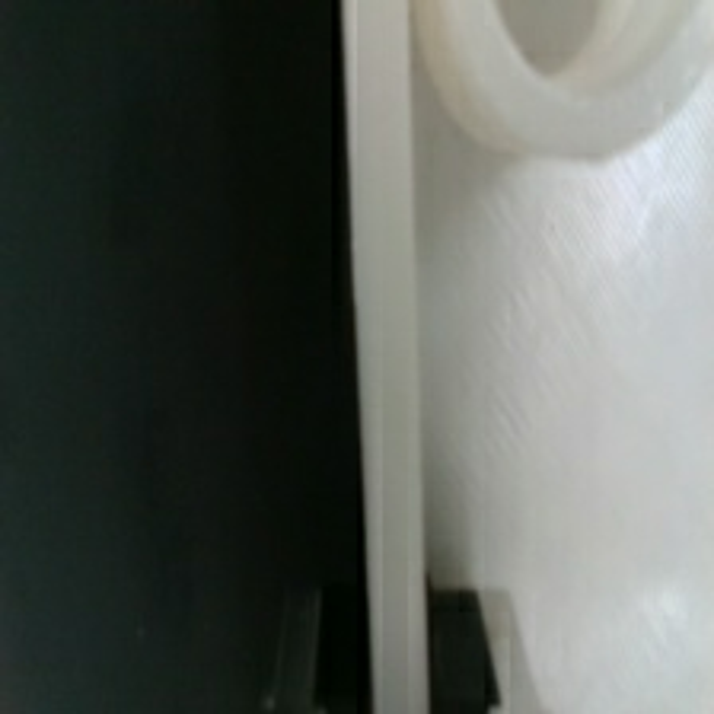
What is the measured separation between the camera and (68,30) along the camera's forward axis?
81 millimetres

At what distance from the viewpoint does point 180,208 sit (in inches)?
3.32

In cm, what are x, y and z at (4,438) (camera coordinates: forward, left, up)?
(8.9, 6.3, -0.9)

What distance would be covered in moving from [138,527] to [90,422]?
1.3 cm

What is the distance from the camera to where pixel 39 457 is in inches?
3.52

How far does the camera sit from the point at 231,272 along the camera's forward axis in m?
0.086

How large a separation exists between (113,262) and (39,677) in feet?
0.157

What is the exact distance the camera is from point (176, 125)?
0.271ft

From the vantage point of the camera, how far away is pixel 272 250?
86 millimetres

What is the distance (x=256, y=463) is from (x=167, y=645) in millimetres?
26

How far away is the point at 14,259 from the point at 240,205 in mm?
39

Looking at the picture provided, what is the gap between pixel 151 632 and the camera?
0.094 meters

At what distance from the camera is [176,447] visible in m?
0.090

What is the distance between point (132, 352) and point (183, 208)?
0.017 metres

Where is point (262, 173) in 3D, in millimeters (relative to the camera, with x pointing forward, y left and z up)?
(84, 17, 17)

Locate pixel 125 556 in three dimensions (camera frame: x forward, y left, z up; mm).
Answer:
(92, 43, -21)

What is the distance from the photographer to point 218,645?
95 mm
